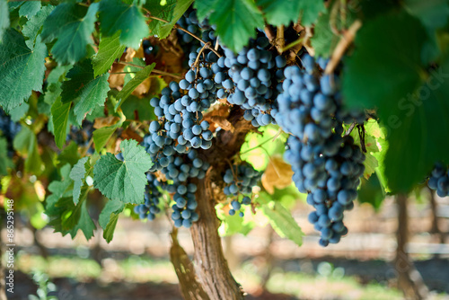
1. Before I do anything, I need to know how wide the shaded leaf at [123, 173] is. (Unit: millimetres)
Around 79 millimetres
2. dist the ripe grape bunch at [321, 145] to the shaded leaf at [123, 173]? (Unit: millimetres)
Around 286 millimetres
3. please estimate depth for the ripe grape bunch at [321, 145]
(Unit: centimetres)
Around 51.1 centimetres
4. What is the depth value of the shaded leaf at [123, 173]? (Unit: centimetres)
Around 67.7 centimetres
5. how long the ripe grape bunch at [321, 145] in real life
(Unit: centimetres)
Around 19.0 centimetres
